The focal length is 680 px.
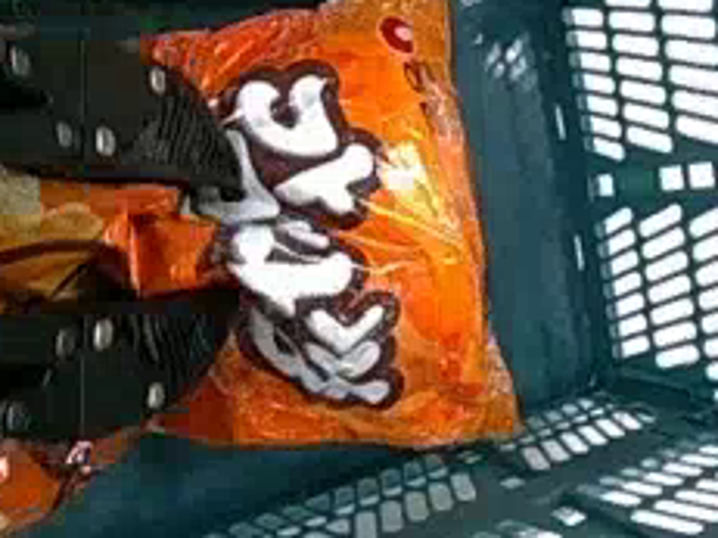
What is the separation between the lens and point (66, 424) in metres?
0.149

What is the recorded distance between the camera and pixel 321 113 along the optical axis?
19.5 cm

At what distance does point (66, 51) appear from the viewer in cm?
14.1

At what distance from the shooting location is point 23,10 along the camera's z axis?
280mm

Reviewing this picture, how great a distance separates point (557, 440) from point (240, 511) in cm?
14.6

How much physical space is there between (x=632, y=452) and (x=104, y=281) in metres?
0.218

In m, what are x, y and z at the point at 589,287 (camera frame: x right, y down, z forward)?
(0.126, 0.010, 0.356)

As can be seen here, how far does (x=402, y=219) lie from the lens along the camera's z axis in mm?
195

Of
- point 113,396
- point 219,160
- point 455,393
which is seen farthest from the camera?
point 455,393

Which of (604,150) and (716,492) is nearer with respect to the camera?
(716,492)

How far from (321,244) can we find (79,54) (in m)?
0.076

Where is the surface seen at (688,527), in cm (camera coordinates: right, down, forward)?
(10.4, 8.2, 20.3)

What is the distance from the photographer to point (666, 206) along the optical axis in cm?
29.5

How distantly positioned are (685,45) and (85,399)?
256mm

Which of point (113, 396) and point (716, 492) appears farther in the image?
point (716, 492)

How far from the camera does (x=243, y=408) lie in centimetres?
21.9

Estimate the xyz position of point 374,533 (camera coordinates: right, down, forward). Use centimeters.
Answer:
(0.7, 9.8, 25.6)

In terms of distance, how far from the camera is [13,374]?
0.143 m

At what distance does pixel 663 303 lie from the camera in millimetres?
313

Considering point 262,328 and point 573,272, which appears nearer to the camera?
point 262,328

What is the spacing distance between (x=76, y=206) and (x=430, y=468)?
202mm

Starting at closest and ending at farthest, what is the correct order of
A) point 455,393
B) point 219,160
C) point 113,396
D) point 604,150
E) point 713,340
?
point 113,396, point 219,160, point 455,393, point 713,340, point 604,150

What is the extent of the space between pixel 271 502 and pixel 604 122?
0.790ft
